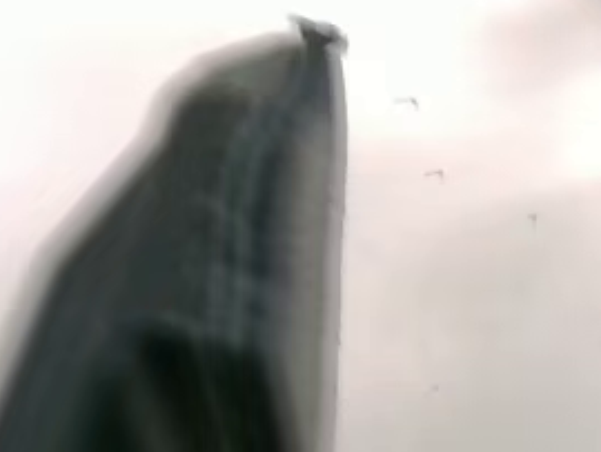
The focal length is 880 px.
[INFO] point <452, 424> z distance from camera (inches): 4.0
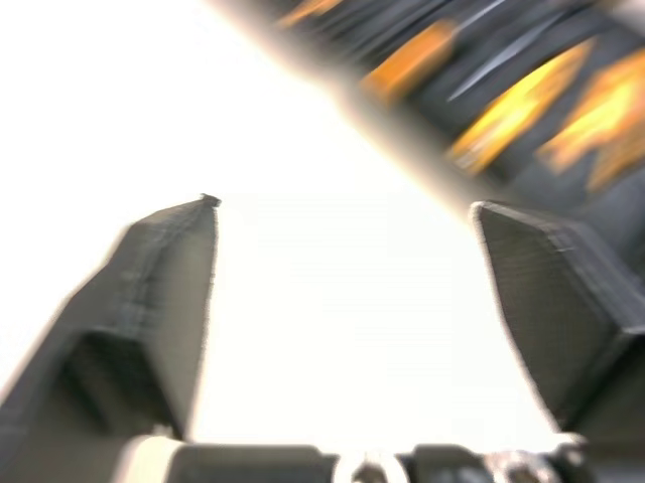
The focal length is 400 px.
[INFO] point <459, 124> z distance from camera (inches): 8.9
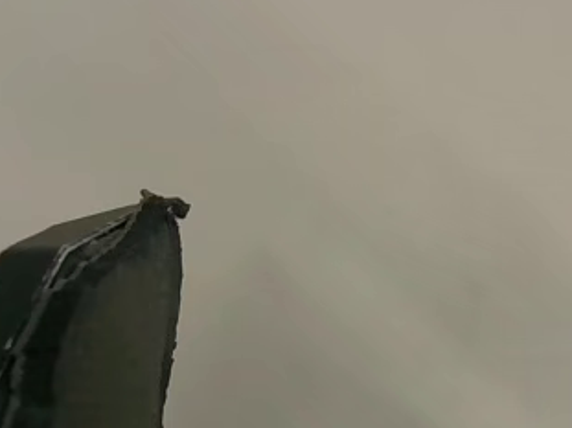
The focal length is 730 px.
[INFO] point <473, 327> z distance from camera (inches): 5.7
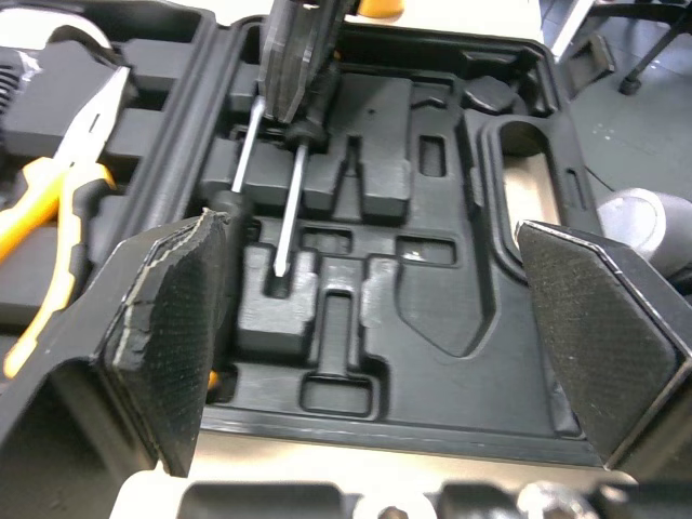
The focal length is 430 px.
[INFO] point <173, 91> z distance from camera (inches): 7.8
